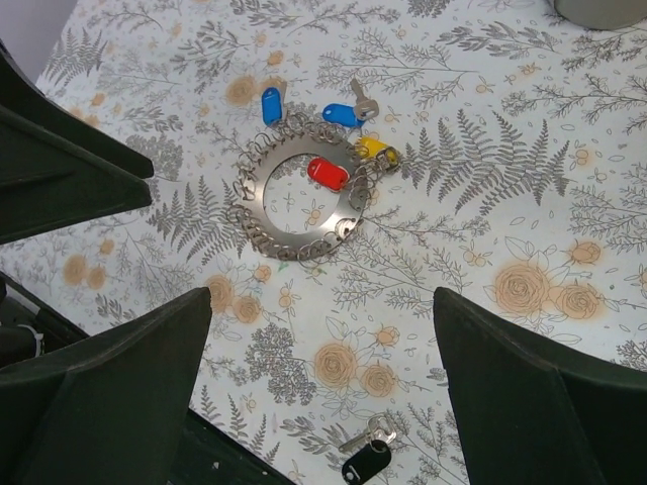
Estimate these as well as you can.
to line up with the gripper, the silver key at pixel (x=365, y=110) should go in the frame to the left.
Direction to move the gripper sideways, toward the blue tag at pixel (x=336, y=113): right.
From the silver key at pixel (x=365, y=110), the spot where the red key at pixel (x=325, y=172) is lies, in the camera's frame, 1.6 inches to the left, 2.5 inches down and 0.1 inches back.
